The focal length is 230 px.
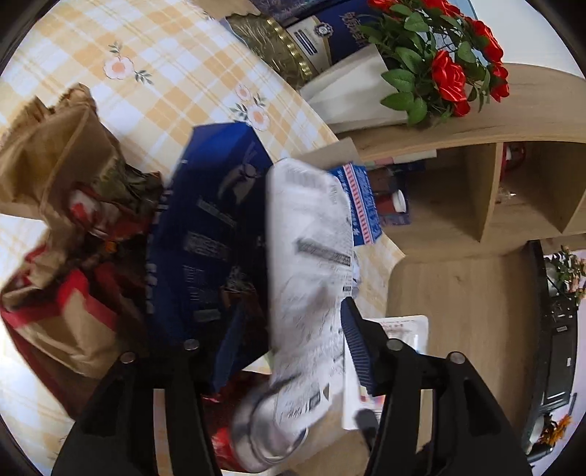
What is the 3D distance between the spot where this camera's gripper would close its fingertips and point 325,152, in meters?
0.179

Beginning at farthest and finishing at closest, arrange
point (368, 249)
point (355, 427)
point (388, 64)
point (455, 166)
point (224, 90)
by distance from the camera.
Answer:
point (455, 166)
point (368, 249)
point (388, 64)
point (224, 90)
point (355, 427)

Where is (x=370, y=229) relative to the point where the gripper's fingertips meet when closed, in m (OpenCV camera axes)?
(0.080, -0.049, 0.089)

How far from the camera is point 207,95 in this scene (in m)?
0.184

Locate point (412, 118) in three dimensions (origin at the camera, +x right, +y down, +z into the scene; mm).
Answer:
(175, -180, 253)

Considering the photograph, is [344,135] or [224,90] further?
[344,135]

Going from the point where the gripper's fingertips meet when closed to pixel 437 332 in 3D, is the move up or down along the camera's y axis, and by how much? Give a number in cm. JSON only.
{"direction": "down", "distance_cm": 27.0}

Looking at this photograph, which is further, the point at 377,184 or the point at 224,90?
the point at 377,184

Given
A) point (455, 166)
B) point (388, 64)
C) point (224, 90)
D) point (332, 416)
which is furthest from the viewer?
point (455, 166)

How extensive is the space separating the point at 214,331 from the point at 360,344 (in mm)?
60

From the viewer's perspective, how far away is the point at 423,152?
398mm

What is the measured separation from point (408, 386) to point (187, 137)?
22.0 centimetres

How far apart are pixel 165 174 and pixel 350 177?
170 mm

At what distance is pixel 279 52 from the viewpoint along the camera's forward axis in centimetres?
34.2

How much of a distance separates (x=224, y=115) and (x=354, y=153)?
14.6 cm

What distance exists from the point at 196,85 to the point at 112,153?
150 millimetres

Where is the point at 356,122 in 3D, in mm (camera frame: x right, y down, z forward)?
(126, -232, 377)

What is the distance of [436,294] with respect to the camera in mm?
670

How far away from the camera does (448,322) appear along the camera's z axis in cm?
60.3

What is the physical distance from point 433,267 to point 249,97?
80.4 cm

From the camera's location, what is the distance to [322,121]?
37.3 cm

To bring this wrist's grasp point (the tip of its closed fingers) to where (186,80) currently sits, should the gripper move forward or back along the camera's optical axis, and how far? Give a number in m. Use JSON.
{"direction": "forward", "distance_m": 0.031}

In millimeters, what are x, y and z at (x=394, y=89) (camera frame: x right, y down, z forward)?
(163, -243, 268)

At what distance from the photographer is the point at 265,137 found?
255mm

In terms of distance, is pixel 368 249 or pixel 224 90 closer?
pixel 224 90

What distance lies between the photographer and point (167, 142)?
0.153 metres

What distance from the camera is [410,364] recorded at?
61 mm
